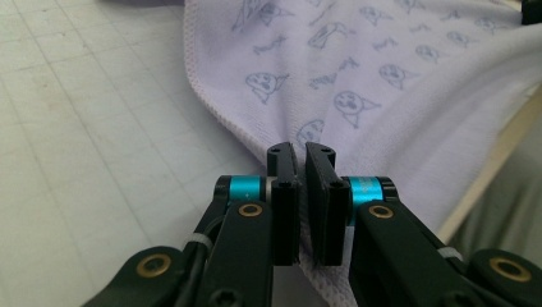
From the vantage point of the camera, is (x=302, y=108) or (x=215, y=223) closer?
(x=215, y=223)

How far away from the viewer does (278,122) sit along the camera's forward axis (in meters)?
0.13

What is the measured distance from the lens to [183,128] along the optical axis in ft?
0.43

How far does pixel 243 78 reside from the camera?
0.507ft

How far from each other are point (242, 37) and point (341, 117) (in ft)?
0.26

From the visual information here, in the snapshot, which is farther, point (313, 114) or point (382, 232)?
point (313, 114)

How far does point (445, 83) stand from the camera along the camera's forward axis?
0.18 m

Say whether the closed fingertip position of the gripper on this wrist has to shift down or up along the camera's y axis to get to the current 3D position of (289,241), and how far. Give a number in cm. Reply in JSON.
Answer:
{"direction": "down", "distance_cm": 1.8}

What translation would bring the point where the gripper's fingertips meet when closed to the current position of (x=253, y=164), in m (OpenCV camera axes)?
(-0.017, -0.003, 0.001)

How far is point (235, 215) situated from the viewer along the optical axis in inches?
2.64

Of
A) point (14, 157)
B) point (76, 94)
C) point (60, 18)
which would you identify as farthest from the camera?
point (60, 18)

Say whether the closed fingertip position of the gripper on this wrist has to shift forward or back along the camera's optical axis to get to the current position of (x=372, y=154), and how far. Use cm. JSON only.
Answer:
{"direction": "forward", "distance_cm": 2.1}

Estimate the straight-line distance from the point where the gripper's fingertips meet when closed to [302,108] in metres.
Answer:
0.04

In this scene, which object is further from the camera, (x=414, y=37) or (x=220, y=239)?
(x=414, y=37)

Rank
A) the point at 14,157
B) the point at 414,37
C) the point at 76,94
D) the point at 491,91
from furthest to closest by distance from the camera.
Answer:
the point at 414,37 > the point at 491,91 > the point at 76,94 > the point at 14,157

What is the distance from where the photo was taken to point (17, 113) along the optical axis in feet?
0.39

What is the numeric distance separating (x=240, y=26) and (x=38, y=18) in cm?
11.4

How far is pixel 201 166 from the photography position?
123 millimetres

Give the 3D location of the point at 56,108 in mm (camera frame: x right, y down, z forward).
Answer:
(-97, -21, 125)

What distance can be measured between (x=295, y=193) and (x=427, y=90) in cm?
14.6

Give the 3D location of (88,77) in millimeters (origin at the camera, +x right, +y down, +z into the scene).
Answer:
(-92, -38, 139)

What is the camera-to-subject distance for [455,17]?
278 millimetres

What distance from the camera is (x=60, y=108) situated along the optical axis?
125 millimetres

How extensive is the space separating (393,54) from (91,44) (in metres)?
0.20

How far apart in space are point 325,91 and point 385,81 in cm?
5.1

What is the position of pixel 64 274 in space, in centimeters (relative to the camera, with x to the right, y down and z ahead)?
(-6.7, 3.9, 8.9)

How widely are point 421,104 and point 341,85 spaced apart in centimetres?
4.9
